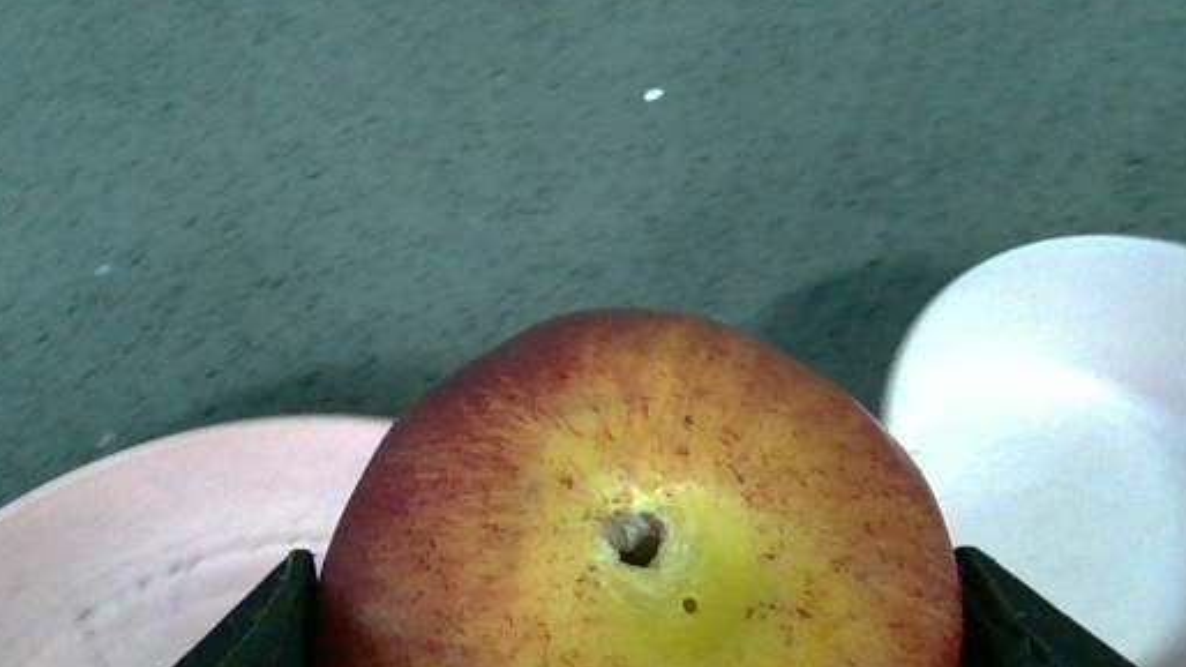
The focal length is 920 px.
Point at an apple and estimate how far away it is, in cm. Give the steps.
Location: (637, 638)
Edge pixels: (317, 620), (961, 620)
Size in the image = 961 - 317 = 644 px
Physical size ≈ 6.1 cm
Depth = focal length · physical size / size in the image = 920 · 6.1 / 644 = 8.7 cm
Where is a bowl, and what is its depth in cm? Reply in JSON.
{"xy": [1078, 400], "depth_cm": 23.6}
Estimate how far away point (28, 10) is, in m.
0.31
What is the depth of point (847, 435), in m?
0.09
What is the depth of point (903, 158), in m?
0.28
